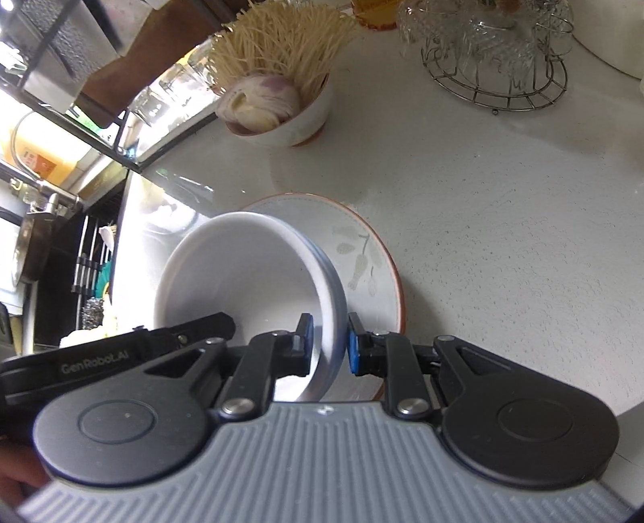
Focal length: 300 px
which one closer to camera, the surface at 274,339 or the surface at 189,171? The surface at 274,339
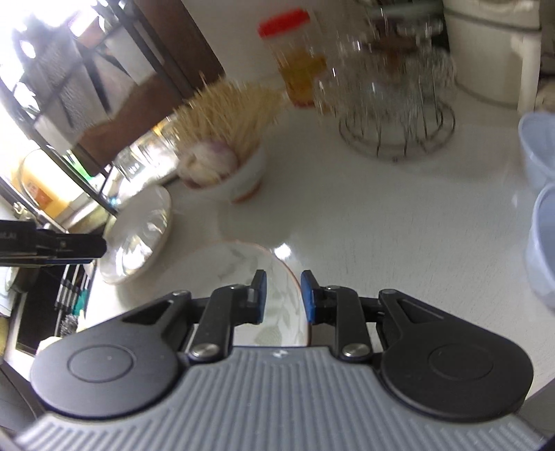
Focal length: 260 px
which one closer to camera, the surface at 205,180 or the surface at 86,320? The surface at 205,180
